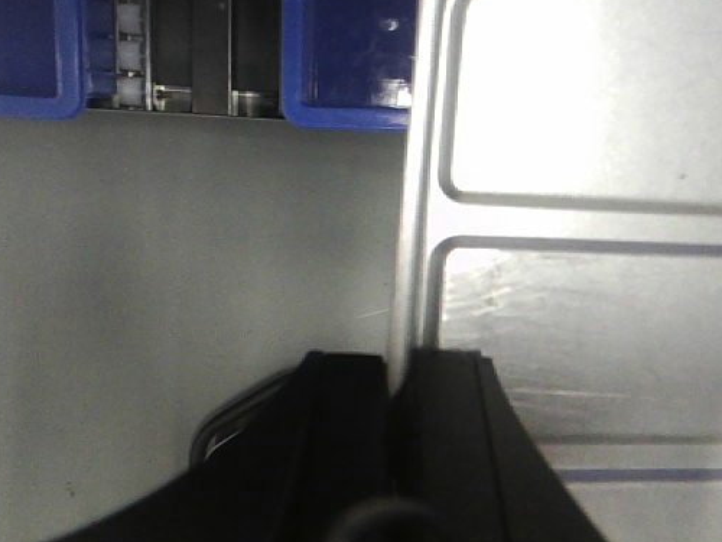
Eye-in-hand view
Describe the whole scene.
A dark gripper reaches in from the bottom edge over a plain grey surface. On the right is a shiny silver metal panel with raised, rounded borders, and parts of two blue plastic containers show along the top with metal parts between them. A dark, curved cable-like shape is at the lower left, beside the gripper.

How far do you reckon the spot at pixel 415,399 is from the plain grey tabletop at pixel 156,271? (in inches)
34.1 inches

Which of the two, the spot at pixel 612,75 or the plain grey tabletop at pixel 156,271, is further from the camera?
The plain grey tabletop at pixel 156,271

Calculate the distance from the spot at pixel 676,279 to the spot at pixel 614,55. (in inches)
1.8 inches

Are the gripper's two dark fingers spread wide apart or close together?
Close together

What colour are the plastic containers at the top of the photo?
They are blue.

